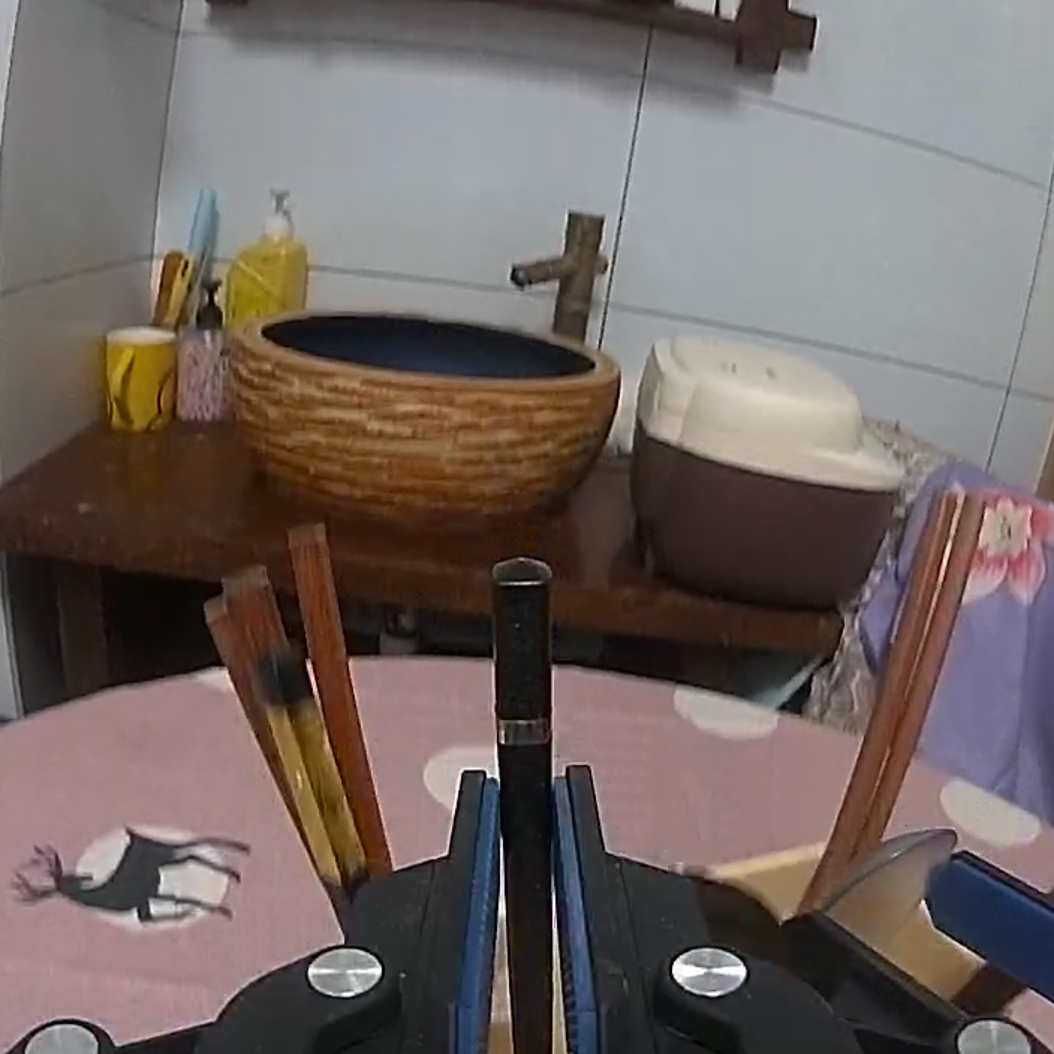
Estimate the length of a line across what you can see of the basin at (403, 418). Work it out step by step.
Actual span ≈ 34.0 cm
Edges: (234, 409), (607, 427)
Apparent span = √((607 − 234)² + (427 − 409)²) = 373 px
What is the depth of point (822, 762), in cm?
54.3
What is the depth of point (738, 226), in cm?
107.9
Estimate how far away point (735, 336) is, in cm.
113.3
